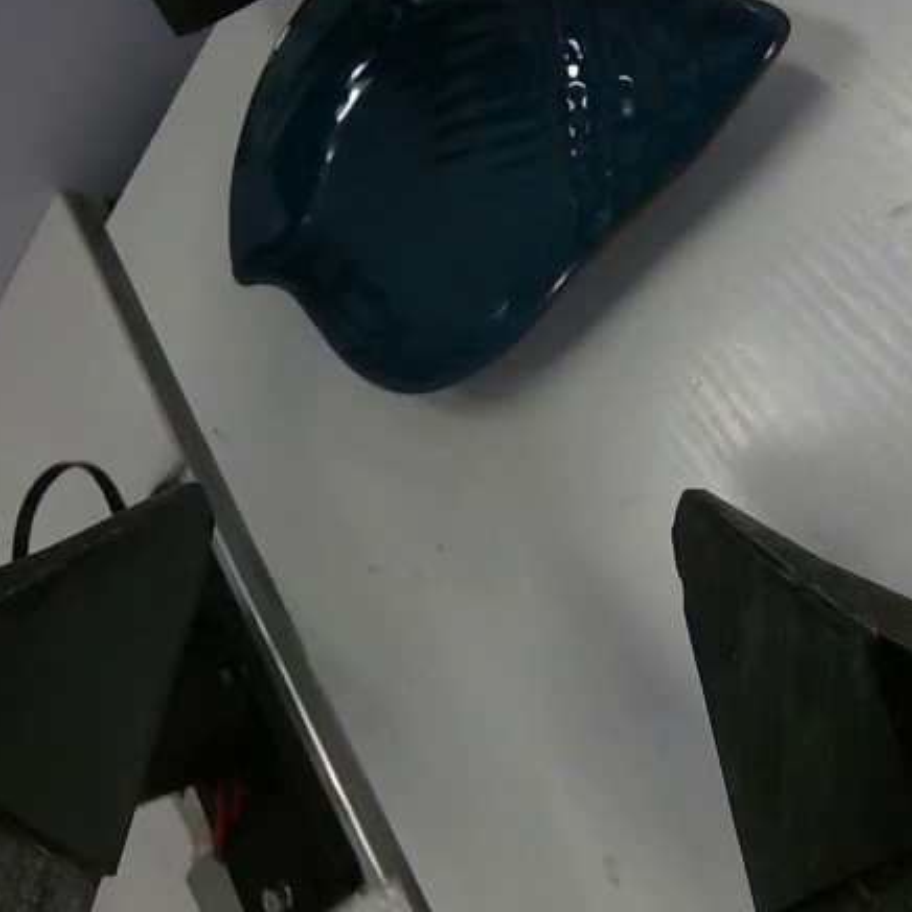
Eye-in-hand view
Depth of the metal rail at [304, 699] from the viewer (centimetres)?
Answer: 33.5 centimeters.
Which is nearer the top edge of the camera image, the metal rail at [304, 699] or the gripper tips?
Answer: The gripper tips.
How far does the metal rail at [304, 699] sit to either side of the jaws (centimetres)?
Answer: Left by 6.2 centimeters.
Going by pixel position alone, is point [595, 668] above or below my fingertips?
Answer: Below.
